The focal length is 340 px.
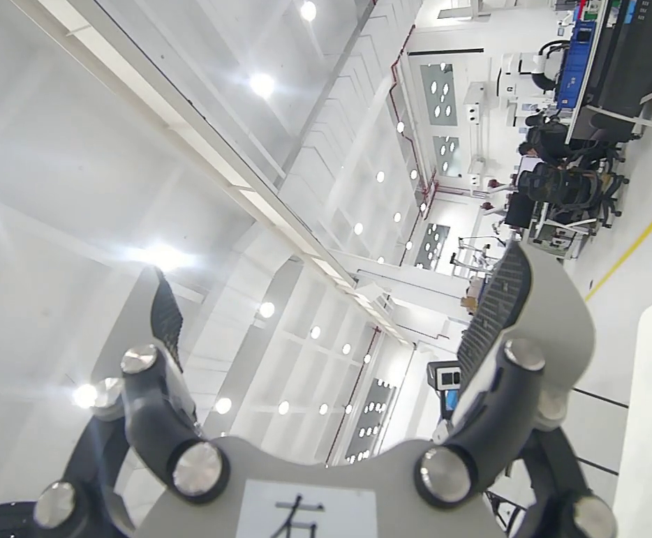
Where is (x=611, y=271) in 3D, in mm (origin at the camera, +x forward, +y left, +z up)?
(3183, -2704, -21)

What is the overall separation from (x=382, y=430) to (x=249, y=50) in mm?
6165

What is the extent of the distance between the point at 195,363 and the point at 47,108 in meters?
3.049

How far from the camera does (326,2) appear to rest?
4.485 m

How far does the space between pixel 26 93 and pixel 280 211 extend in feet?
8.873

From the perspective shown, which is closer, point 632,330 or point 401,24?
point 632,330

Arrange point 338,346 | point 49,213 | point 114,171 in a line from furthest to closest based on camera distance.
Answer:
1. point 338,346
2. point 114,171
3. point 49,213

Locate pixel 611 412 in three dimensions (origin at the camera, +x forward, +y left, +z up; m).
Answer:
(1.852, -1.560, -0.787)

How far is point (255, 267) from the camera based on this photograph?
4.396 meters

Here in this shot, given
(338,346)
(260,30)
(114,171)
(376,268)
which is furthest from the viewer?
(338,346)

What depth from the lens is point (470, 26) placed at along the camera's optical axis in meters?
5.200

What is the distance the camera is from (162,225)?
3.777 m

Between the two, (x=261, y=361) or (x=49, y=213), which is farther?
(x=261, y=361)

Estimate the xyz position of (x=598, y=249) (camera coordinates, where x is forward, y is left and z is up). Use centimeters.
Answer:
(374.0, -304.2, 21.7)

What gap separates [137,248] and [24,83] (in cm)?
185.6

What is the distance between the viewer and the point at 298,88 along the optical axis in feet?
14.995

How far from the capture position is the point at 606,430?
1823 mm

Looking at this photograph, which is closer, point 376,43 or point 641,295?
point 641,295

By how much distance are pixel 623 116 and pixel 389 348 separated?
503.7cm

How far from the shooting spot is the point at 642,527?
438 millimetres

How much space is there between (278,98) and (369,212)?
2.745 metres

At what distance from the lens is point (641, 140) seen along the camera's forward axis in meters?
2.997

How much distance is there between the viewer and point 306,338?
547.6 centimetres
